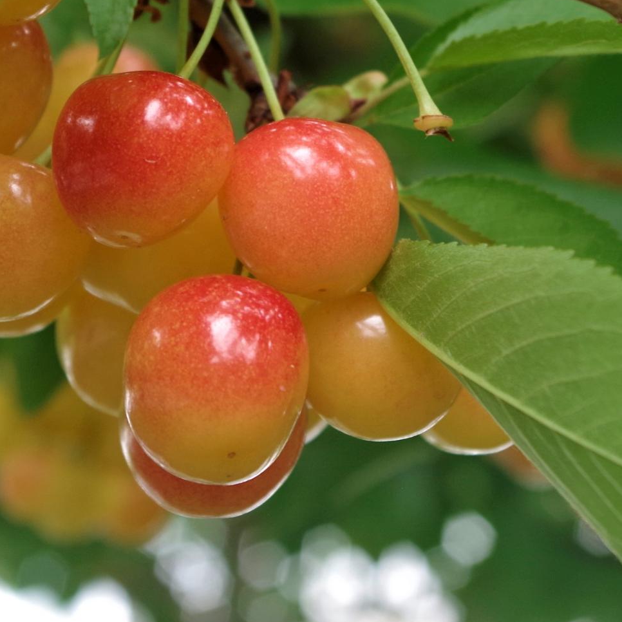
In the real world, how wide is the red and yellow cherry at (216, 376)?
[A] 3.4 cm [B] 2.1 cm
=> B
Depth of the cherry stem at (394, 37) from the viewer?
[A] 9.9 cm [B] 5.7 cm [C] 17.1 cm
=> C
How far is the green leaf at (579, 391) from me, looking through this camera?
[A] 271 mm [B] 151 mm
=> B
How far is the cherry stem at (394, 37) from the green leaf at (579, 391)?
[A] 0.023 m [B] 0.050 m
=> B
